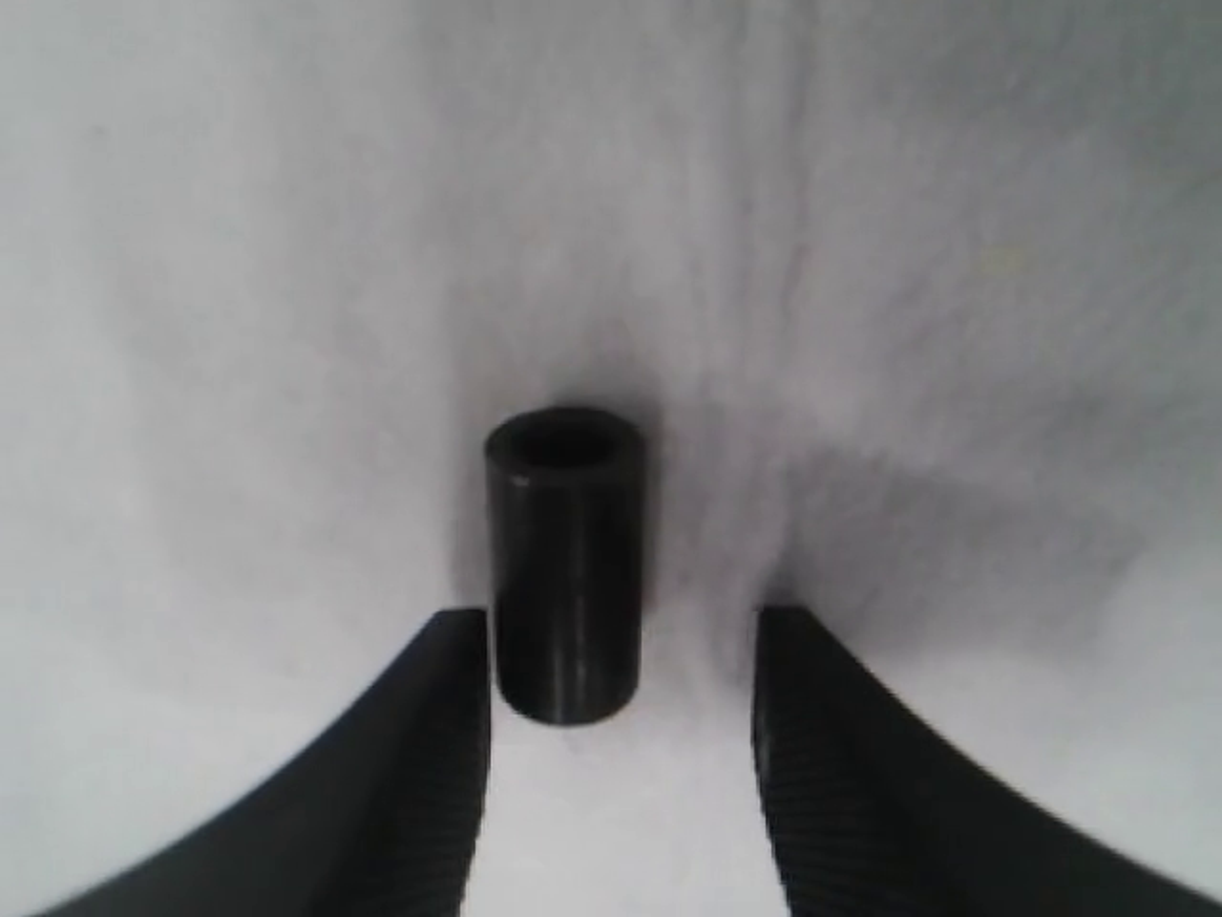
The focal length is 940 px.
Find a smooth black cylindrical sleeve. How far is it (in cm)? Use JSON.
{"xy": [566, 467], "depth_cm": 11.0}
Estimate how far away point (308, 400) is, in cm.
12.0
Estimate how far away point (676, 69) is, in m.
0.098
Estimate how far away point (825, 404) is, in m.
0.114
